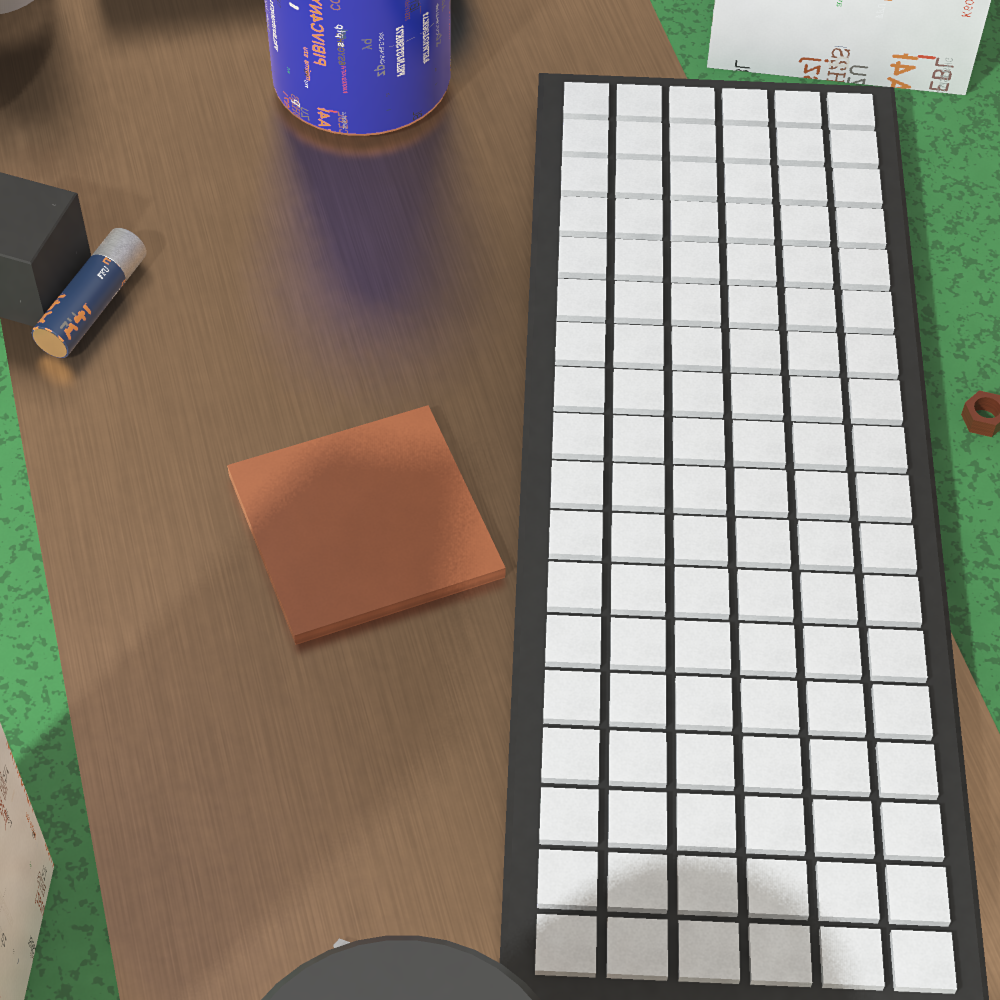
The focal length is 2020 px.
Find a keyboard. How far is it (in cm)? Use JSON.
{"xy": [730, 563], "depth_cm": 61.3}
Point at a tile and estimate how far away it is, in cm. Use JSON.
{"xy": [364, 524], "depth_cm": 63.0}
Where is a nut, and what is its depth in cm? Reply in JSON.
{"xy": [979, 421], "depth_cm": 65.6}
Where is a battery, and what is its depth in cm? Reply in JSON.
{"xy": [89, 293], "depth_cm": 67.4}
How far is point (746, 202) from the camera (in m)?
0.701
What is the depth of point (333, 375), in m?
0.672
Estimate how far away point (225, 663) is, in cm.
60.6
